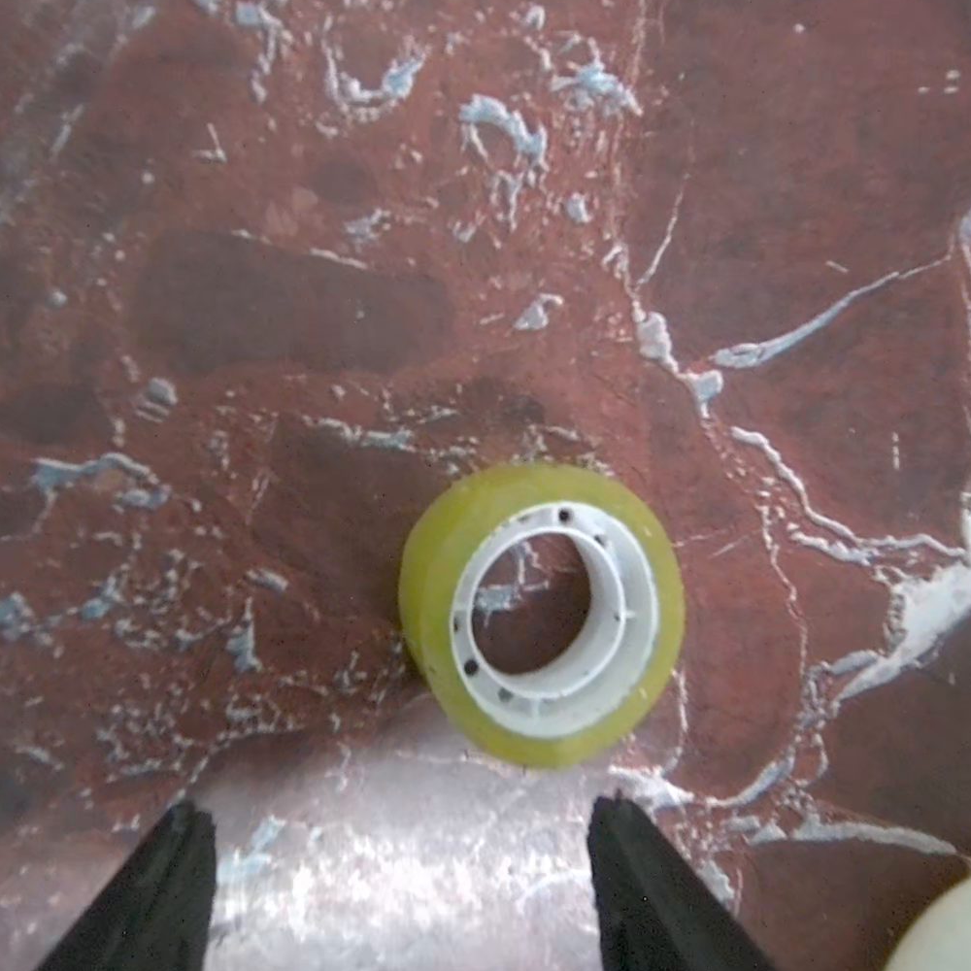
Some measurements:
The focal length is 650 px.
lateral and vertical fingertip move to the tape roll @ (548, 718): right by 1.0 inches, up by 0.1 inches
the tape roll @ (548, 718) forward separation from fingertips along the tool axis: 0.6 inches
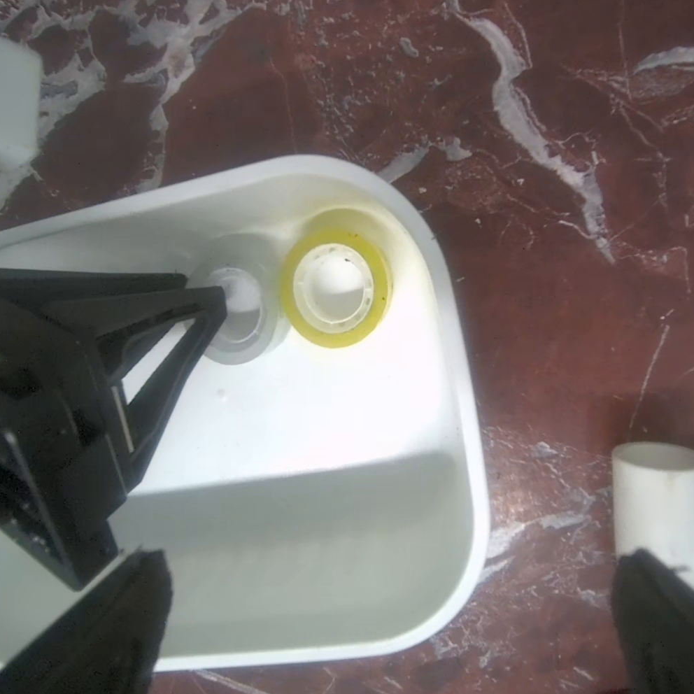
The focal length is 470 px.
lateral and vertical fingertip move to the tape roll @ (336, 270): left by 1.0 inches, up by 0.2 inches
the tape roll @ (336, 270) forward separation from fingertips along the tool axis: 5.4 inches
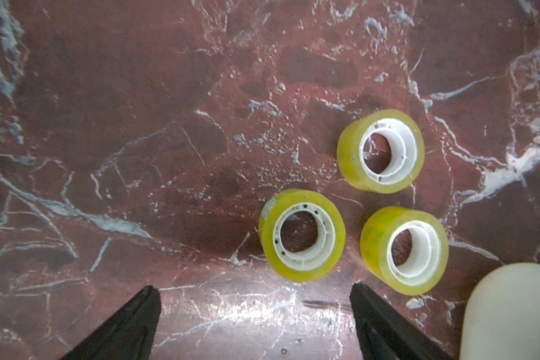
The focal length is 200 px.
lateral and vertical fingertip move to the yellow tape roll @ (392, 124): right by 3.2 inches, up by 2.4 inches
the yellow tape roll @ (392, 124) forward separation from fingertips along the tool axis: 2.3 inches
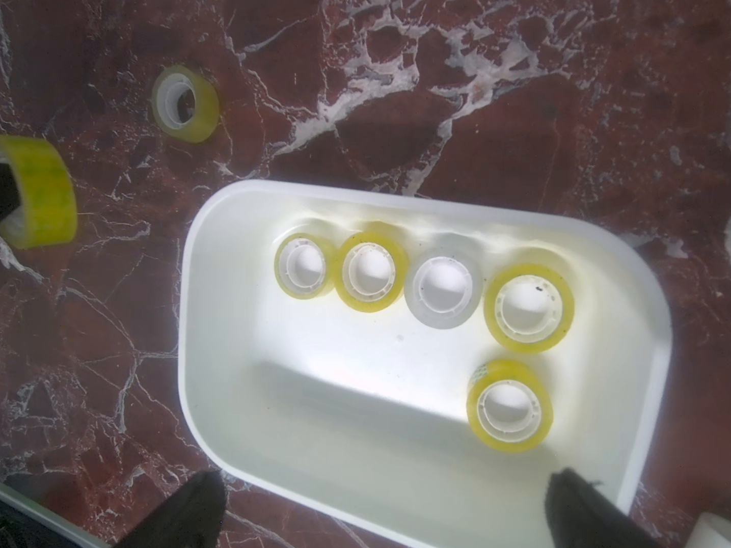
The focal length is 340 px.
lateral and vertical fingertip move to the tape roll @ (175, 81): left by 6.0 inches, up by 4.1 inches
the tape roll @ (175, 81) forward separation from fingertips along the tool axis: 8.8 inches
